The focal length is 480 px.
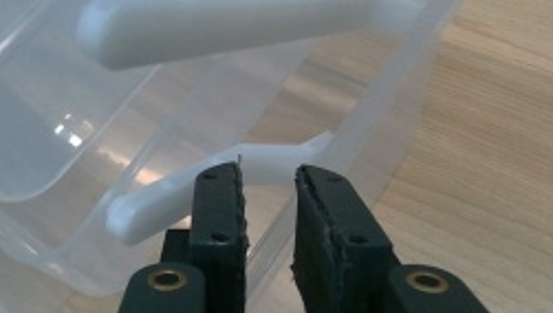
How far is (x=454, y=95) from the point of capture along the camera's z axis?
248mm

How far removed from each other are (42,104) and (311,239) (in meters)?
0.232

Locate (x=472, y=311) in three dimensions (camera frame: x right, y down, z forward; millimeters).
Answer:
(25, 20, 65)

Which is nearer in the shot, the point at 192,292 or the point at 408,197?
the point at 192,292

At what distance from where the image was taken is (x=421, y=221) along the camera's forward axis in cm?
21.5

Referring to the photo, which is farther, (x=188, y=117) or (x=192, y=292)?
(x=188, y=117)

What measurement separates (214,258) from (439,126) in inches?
7.43

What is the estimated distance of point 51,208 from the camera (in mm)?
231

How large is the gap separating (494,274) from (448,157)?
5.6 centimetres

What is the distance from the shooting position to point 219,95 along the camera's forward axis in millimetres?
259

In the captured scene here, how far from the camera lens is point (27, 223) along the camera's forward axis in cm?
22.8

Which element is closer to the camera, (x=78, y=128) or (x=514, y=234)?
(x=514, y=234)

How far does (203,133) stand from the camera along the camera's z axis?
0.247 metres

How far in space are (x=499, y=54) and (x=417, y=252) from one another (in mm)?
118

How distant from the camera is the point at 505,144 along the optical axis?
0.755 feet

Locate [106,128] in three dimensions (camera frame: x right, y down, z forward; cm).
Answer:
(-9.2, -1.5, 25.3)

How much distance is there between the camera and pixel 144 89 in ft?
0.870

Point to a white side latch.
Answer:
[245, 23]
